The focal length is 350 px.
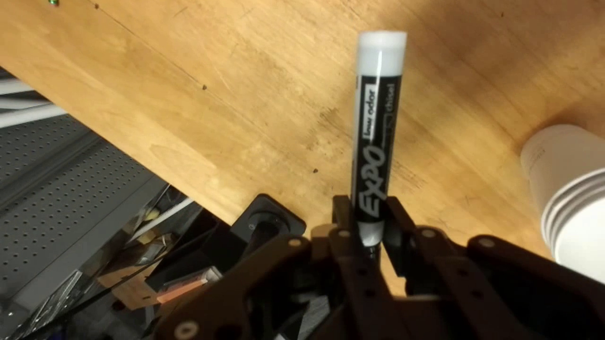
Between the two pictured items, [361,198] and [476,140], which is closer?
[361,198]

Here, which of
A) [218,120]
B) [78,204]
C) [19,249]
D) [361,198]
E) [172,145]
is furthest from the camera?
[78,204]

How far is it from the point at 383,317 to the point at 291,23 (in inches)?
11.84

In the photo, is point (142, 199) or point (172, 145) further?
point (142, 199)

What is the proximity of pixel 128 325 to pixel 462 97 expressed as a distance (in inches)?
86.02

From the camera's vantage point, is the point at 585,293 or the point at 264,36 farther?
the point at 264,36

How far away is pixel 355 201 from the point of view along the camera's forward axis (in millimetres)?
155

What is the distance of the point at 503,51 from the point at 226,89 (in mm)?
264

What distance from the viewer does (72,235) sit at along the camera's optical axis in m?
0.88

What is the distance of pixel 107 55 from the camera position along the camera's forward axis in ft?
1.25

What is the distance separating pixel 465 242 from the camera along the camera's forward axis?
1.299 feet

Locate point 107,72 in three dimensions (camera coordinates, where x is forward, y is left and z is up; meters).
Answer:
(0.393, 0.223, 0.113)

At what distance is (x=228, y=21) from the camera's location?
33.5 centimetres

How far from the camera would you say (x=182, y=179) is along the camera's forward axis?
1.456ft

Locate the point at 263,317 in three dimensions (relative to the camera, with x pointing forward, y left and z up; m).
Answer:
(0.101, 0.012, -0.042)

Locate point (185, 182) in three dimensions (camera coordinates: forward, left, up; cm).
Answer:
(44.4, 15.2, -1.4)

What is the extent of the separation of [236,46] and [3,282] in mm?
746

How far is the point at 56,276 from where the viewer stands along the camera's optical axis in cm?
79.1

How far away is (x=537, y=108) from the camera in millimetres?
312

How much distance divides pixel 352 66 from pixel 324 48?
3.2 cm

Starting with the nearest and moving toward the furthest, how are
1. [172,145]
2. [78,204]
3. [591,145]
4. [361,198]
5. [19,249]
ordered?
[361,198]
[591,145]
[172,145]
[19,249]
[78,204]

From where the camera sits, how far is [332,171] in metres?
0.39

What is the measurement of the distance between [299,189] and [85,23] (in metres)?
0.29
